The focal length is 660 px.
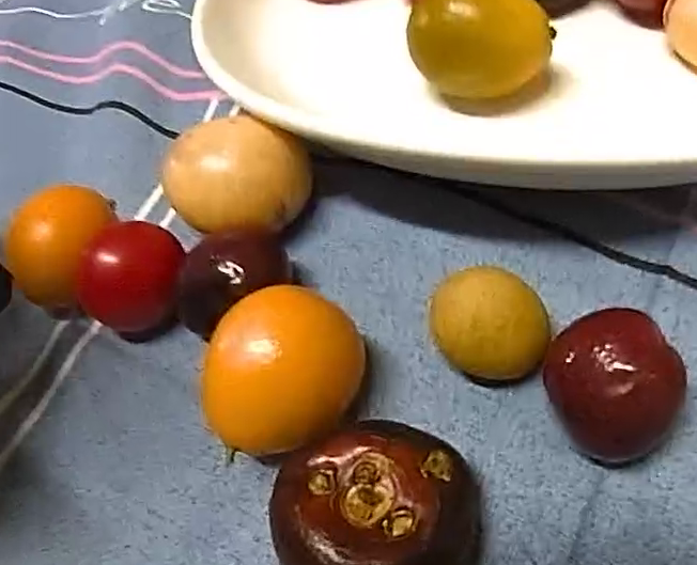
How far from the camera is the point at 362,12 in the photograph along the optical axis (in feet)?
0.815

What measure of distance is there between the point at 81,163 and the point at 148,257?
0.321 ft

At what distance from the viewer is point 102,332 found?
0.631ft

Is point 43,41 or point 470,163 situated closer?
point 470,163

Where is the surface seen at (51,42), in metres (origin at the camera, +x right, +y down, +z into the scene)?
(-0.167, -0.143, 0.330)

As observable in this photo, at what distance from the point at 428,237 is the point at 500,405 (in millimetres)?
54

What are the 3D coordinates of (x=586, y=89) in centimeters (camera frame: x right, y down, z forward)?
(7.3, -6.4, 19.4)

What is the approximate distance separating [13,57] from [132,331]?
0.254 metres

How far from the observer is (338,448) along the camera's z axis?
12.9cm

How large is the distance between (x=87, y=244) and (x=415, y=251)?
9.4 cm

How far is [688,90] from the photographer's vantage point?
0.605ft

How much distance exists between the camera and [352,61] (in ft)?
0.750

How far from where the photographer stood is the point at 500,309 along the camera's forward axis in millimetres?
138

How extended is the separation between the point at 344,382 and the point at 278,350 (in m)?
0.016

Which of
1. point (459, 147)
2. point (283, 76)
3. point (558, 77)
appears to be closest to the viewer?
point (459, 147)

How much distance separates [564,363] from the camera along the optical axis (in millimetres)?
128

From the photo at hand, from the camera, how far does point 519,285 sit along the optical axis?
142 mm

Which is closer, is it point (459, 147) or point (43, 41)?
point (459, 147)

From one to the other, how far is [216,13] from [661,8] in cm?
15.8

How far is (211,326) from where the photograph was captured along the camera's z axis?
168 mm

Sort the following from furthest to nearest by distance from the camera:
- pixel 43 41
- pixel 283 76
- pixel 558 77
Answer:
pixel 43 41 > pixel 283 76 > pixel 558 77

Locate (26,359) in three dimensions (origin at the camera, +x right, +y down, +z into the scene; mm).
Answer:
(-104, 20, 194)

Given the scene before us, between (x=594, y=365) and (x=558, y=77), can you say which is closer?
(x=594, y=365)
